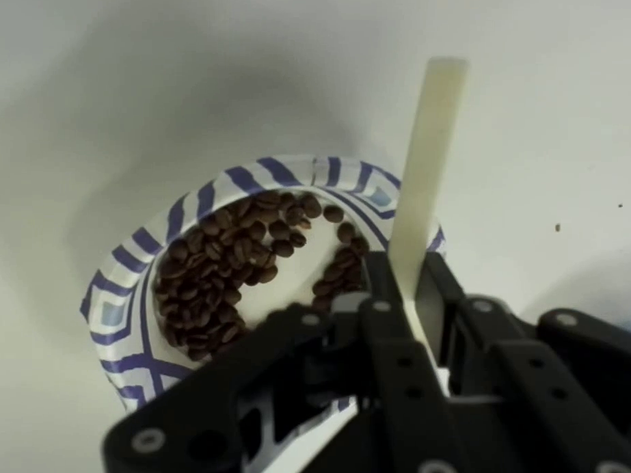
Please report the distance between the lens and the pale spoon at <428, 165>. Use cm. 14.7 cm.
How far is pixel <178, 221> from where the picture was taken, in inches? 6.3 in.
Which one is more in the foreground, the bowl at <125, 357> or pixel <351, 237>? The bowl at <125, 357>.
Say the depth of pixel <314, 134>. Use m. 0.199 m.
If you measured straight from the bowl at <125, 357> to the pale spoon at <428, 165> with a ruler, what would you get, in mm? 131 mm.
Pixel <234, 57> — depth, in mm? 173 mm.
